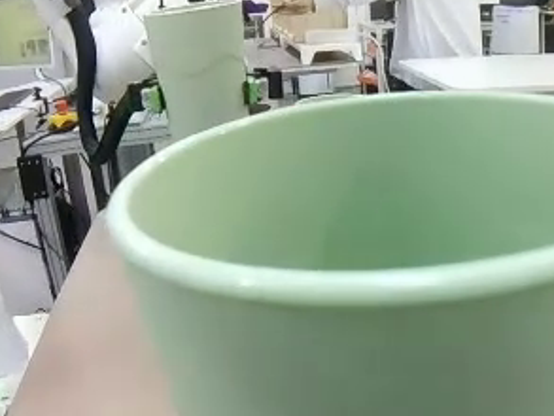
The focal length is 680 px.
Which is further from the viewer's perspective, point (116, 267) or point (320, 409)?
point (116, 267)

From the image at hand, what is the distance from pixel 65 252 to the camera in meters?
2.579

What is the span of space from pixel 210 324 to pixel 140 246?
0.013 meters

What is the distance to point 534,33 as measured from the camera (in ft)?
15.459

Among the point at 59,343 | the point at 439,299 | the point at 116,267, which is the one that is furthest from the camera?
the point at 116,267

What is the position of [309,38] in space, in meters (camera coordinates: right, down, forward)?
(0.103, -0.592, 2.330)

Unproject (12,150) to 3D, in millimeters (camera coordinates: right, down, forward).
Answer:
(-987, -219, 2398)

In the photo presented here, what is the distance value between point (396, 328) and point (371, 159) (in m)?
0.066

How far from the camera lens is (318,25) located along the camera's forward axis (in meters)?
2.382

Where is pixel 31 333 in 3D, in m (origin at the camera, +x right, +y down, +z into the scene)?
(-0.362, 0.177, 0.938)

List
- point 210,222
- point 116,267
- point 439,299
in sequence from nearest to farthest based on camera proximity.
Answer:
point 439,299 < point 210,222 < point 116,267

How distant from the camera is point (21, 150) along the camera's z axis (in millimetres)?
2329

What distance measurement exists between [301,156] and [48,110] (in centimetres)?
270.5

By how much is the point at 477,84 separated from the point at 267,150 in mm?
1728

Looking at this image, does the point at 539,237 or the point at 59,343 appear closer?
the point at 539,237

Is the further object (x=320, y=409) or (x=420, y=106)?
(x=420, y=106)

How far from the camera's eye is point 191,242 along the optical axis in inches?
4.09

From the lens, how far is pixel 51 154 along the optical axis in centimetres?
230.5

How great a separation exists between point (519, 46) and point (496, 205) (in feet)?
16.891

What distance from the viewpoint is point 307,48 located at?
7.419ft

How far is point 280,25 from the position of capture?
93.06 inches

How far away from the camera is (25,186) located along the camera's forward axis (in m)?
2.370
